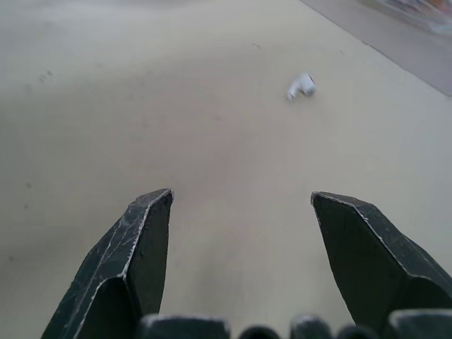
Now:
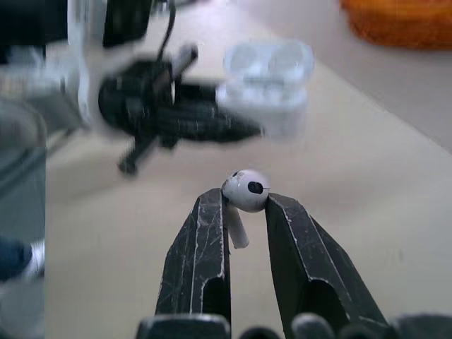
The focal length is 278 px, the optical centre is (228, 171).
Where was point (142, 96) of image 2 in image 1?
out of view
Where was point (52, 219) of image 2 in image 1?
out of view
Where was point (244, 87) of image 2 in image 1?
out of view
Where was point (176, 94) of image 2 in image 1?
out of view
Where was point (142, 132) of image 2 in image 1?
out of view
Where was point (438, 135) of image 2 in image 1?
out of view
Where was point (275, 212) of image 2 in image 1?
on the gripper
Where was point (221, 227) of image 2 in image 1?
on the gripper
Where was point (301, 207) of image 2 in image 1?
on the gripper
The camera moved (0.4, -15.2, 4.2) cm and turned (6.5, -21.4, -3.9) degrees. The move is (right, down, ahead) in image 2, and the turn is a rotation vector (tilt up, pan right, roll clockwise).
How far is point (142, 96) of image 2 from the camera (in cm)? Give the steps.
In image 1: out of view, so can't triangulate
Depth ≈ 16.7 cm
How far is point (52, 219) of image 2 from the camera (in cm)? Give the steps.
In image 1: out of view, so can't triangulate
Depth ≈ 26.4 cm
